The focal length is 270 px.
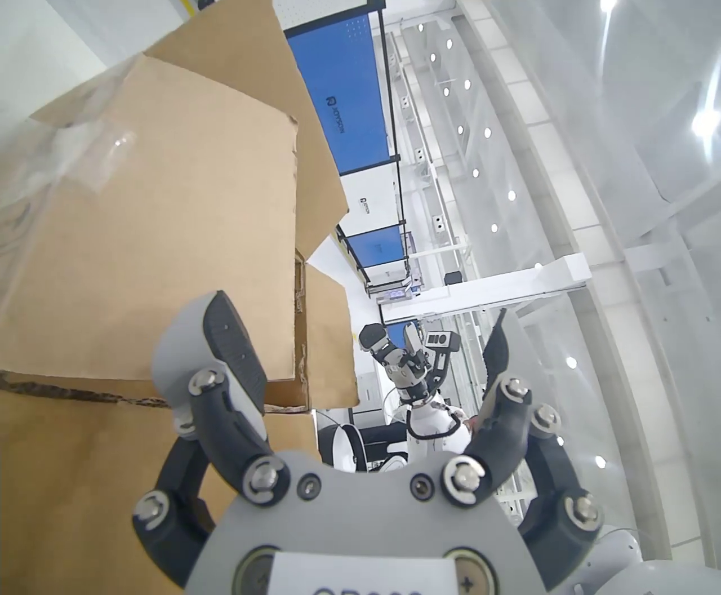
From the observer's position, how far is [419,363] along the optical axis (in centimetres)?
45.1

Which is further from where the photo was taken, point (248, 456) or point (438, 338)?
point (438, 338)

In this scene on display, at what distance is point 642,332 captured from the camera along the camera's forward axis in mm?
5295

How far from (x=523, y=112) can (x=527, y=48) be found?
1731 millimetres

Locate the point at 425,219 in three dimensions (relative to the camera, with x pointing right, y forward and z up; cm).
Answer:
(169.7, 790.7, 228.4)

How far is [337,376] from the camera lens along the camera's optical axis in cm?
42.2

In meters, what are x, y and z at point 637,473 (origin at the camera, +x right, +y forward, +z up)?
(5.840, 5.216, -3.846)

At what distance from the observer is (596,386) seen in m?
5.83

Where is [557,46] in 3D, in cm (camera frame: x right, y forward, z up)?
(426.4, 548.2, 566.8)

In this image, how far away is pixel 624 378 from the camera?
5275 millimetres

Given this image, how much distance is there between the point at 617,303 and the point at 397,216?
17.280ft

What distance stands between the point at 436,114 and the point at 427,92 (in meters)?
0.86

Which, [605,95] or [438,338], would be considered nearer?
[438,338]

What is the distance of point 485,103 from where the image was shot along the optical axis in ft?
23.15

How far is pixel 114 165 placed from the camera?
140 mm

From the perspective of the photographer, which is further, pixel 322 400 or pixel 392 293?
pixel 392 293

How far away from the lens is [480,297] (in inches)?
260.70

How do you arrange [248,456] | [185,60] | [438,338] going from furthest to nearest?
[438,338], [185,60], [248,456]

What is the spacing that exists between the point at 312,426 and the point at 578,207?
760.7 cm

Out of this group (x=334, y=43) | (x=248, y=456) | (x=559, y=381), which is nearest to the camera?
(x=248, y=456)

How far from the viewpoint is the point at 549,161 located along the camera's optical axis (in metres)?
6.07

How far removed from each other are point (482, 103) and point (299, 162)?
9.05 m

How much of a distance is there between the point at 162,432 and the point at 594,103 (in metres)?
8.14
